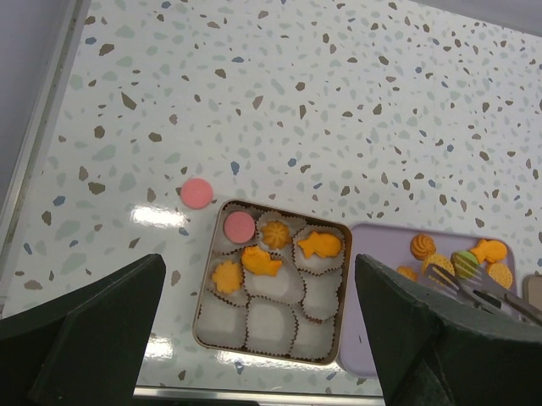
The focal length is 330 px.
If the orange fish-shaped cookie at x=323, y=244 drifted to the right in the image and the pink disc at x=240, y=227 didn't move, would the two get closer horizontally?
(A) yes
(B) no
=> B
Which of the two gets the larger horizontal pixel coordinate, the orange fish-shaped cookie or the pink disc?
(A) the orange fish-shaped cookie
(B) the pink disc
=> A
